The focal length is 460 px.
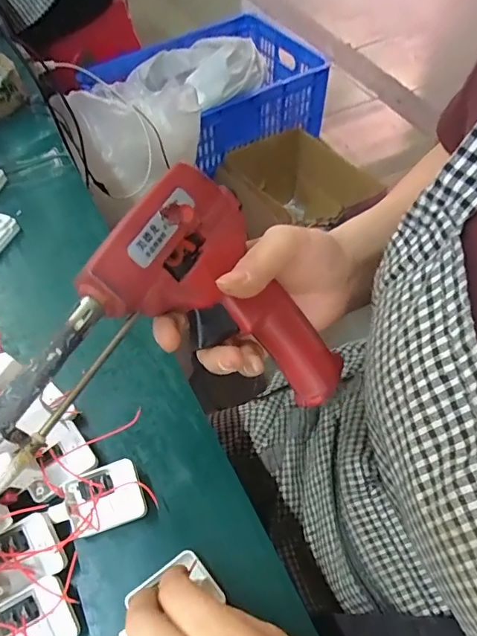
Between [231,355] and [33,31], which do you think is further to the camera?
[33,31]

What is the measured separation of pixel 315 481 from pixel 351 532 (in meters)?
0.07

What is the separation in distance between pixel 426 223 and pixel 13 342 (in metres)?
0.31

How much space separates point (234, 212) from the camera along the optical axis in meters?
0.25

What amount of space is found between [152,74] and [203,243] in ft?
4.33

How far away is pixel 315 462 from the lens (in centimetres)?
38.3

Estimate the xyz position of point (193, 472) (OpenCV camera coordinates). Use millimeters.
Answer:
(-30, 105, 297)

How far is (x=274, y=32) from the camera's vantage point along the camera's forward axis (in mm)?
1479

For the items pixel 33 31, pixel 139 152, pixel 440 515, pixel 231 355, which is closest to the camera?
pixel 440 515

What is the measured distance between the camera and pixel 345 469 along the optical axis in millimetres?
338

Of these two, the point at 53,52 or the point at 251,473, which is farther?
the point at 53,52

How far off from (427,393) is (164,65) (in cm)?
145.2

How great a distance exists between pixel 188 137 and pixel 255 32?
0.70 m

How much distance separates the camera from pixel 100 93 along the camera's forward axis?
2.843ft

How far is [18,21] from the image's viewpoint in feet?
3.83

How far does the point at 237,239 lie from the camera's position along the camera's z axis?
251 mm

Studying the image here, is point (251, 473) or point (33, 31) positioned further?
point (33, 31)

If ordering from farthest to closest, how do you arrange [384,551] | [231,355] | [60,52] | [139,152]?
[60,52] → [139,152] → [384,551] → [231,355]

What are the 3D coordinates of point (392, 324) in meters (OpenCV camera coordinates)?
(0.071, 0.005, 0.224)

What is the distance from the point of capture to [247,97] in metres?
1.26

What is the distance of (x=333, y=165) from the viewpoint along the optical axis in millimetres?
1572

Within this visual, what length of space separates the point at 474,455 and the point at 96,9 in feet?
5.00

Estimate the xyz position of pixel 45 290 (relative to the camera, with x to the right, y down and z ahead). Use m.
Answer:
(-0.170, -0.023, 0.399)
